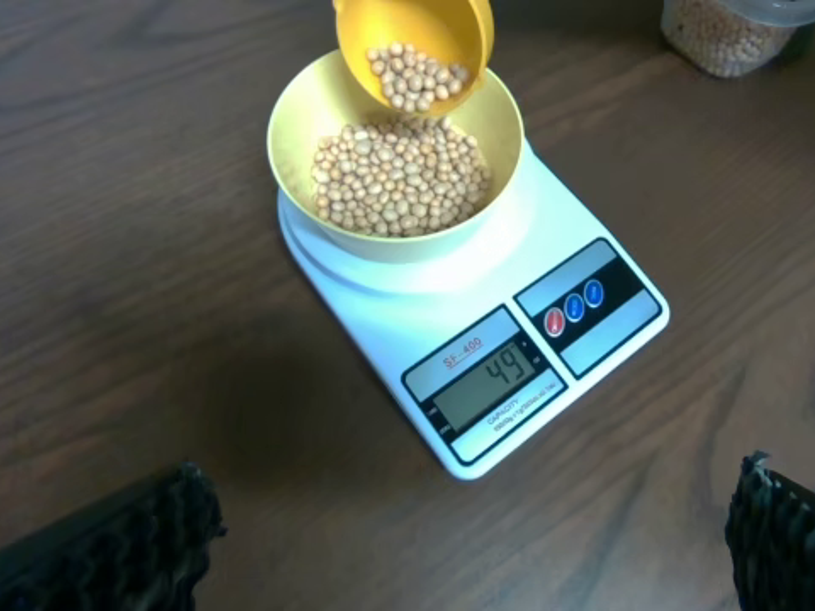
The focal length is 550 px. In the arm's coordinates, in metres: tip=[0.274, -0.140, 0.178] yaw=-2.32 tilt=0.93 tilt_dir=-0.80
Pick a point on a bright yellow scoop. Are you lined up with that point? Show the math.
Bright yellow scoop: pixel (415, 41)
Where the gripper would land if lowered straight down: (447, 553)
Offset right in the image ≈ -0.026 m
Offset up in the image ≈ 0.215 m
Image right, in the arm's axes = (cos(yaw), sin(yaw)) = (cos(-2.32), sin(-2.32)) = (-0.681, -0.732)
Image up, in the arm's axes = (-sin(yaw), cos(yaw)) = (0.732, -0.681)
Move = offset right · image right + offset up · image up = -0.026 · (-0.681, -0.732) + 0.215 · (0.732, -0.681) = (0.175, -0.127) m
Goal = tip + move = (0.274, -0.140) + (0.175, -0.127) = (0.449, -0.267) m
Distance to move = √(0.175² + (-0.127)²) = 0.216 m
Lined up (within 0.02 m)? 0.216 ≥ 0.02, so no
